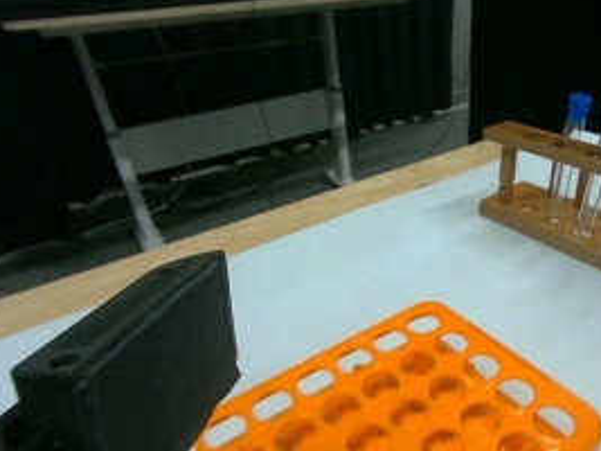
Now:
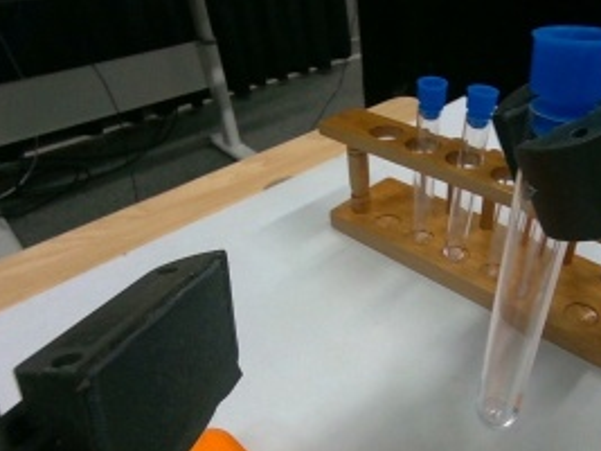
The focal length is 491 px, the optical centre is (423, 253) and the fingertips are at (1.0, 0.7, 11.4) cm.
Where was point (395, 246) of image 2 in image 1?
[533, 226]
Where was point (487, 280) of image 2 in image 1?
out of view
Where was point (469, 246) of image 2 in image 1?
[594, 229]
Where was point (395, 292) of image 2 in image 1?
[533, 259]
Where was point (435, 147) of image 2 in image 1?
[576, 148]
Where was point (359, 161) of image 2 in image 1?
[509, 161]
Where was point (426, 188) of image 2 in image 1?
[560, 186]
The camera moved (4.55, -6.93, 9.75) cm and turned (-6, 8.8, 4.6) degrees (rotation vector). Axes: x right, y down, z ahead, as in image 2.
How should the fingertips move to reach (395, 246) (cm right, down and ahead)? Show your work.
In image 1: (533, 226)
Lens distortion: small
With the camera's turn undone = (533, 226) rotated by (6, -8.8, -4.6) degrees = (452, 169)
Shift in y = 169 - 246 = -77 px
Pixels from centre = 169 - 253 = -84 px
Depth = (focal length * move down - pixels from centre * move ahead) / shift = (491 * (-6.93) - (-84) * 9.75) / (-77) = (-3402.63 - (-819)) / (-77) = -2583.63 / (-77) = 33.6 cm
Right of the camera = (x - centre x) * depth / focal length = (395 - 423) * 33.6 / 491 = -1.9 cm
Down from the camera = (y - centre y) * depth / focal length = (246 - 253) * 33.6 / 491 = -0.5 cm
Offset = (right, down, depth) - fingertips = (-1.9, -0.5, 33.6) - (1.0, 0.7, 11.4) = (-2.9, -1.2, 22.2) cm
Between the fingers? no
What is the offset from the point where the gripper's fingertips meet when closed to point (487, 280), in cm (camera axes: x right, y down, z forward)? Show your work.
In image 1: out of view, so can't triangulate
Depth by eye: about 30.7 cm
Right of the camera = (x - centre x) * depth / focal length = (487 - 423) * 30.7 / 491 = 4.0 cm
Down from the camera = (y - centre y) * depth / focal length = (280 - 253) * 30.7 / 491 = 1.7 cm
Offset = (right, down, depth) - fingertips = (4.0, 1.7, 30.7) - (1.0, 0.7, 11.4) = (3.0, 1.0, 19.3) cm
Between the fingers? no
